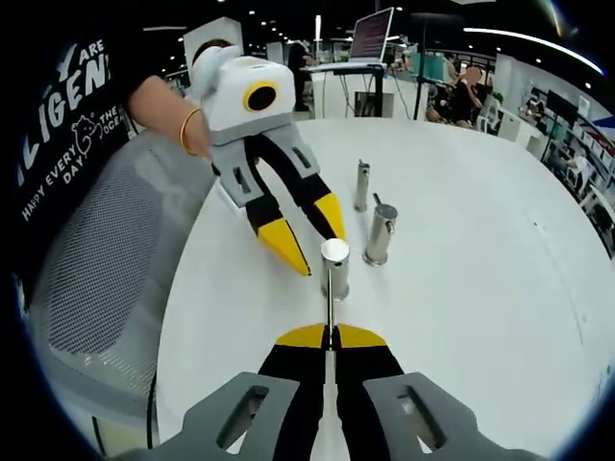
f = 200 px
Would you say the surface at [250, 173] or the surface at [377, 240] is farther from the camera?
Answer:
the surface at [377, 240]
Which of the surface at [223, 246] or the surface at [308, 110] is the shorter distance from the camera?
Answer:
the surface at [223, 246]
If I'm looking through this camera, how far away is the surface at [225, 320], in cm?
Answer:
approximately 16.7cm
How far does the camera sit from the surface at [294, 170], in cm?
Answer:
approximately 16.8cm
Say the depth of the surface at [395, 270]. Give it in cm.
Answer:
approximately 19.6cm
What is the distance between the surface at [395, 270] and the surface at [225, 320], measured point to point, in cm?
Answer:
approximately 17.6cm
